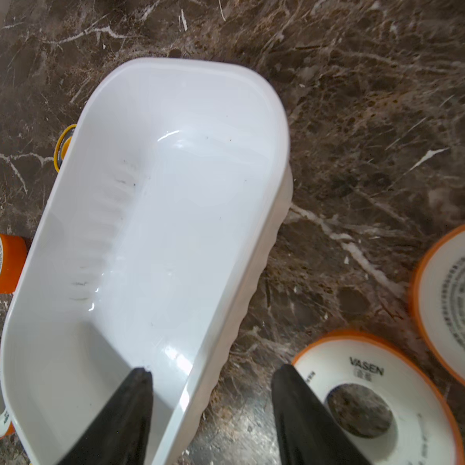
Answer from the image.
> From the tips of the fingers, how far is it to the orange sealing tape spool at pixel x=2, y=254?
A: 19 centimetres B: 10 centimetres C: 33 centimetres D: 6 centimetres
C
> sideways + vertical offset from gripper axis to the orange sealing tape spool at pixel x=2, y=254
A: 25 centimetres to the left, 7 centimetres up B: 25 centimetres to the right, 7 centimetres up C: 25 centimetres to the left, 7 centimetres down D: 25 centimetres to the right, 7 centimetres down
C
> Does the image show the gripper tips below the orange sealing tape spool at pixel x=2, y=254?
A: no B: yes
B
